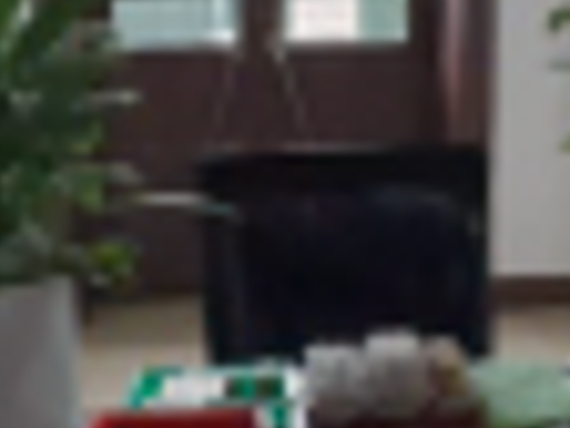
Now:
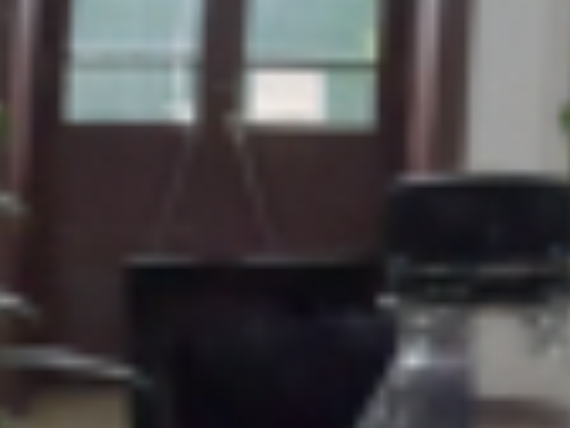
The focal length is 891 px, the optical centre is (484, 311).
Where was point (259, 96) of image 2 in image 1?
[298, 17]
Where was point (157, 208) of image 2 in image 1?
[205, 126]
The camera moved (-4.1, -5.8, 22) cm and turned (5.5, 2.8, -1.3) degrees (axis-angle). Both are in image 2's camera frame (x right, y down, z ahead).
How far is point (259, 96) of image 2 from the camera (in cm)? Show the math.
Match in image 1: (298, 17)
Lens distortion: too large to triangulate
Estimated depth ~ 351.5 cm
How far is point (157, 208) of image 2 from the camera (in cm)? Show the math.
Match in image 1: (205, 126)
Lens distortion: too large to triangulate
Estimated depth ~ 347.1 cm
